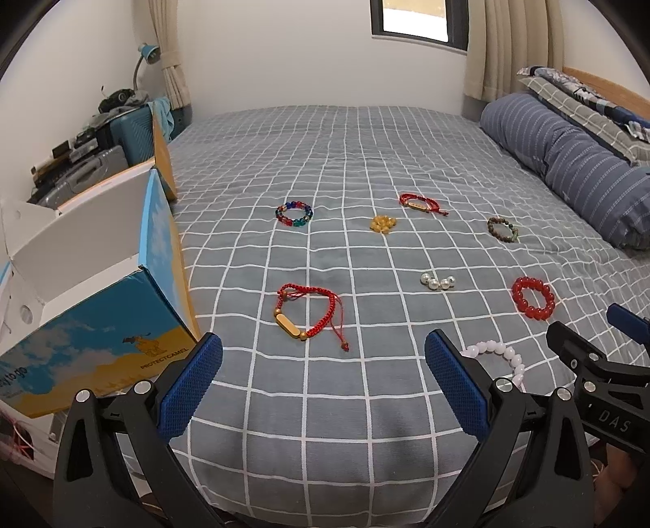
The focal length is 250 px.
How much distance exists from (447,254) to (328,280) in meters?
0.161

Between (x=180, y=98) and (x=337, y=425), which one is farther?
(x=180, y=98)

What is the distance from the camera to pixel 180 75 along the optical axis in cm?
83.1

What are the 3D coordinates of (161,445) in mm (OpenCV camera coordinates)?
(-41, 46, 41)

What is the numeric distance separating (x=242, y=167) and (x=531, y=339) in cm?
68.2

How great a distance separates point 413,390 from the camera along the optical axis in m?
0.177

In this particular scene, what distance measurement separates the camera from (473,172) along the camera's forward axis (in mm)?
566

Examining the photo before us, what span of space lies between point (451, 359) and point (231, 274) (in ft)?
0.835

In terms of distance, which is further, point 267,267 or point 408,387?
point 267,267

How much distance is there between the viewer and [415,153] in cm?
66.1

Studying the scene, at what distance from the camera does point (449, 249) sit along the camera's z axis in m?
0.302

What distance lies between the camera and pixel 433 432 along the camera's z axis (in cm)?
14.7

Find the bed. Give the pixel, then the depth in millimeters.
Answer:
[325, 406], 174 millimeters

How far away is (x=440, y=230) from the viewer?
1.095ft

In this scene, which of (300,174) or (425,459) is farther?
(300,174)

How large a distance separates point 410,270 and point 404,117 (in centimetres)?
93.3

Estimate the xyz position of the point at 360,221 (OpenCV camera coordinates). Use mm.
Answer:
(54, -66, 358)

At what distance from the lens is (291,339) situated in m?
0.224
